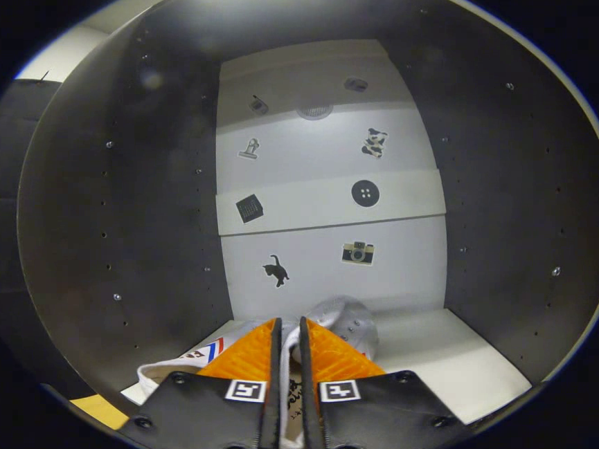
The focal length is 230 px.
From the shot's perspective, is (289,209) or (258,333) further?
(289,209)

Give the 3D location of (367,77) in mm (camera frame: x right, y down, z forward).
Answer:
(120, -297, 304)

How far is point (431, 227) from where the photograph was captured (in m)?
0.277

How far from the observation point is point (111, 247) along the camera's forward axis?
0.153 metres

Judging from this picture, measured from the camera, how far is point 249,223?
1.077 feet

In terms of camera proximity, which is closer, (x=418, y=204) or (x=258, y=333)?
(x=258, y=333)

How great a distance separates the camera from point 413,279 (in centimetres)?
28.0

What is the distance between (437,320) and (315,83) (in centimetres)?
46.4

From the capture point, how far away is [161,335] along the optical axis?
184mm

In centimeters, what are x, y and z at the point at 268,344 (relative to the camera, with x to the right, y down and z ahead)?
(-1.6, 7.4, 10.5)

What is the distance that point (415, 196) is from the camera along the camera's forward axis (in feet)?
0.929

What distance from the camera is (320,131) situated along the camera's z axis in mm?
315

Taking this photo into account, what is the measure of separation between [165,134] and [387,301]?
0.394 metres

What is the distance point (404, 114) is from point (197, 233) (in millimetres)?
370

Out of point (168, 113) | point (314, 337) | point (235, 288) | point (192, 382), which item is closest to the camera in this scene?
point (192, 382)

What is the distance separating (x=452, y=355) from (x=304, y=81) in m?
0.500

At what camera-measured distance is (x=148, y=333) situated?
168 millimetres
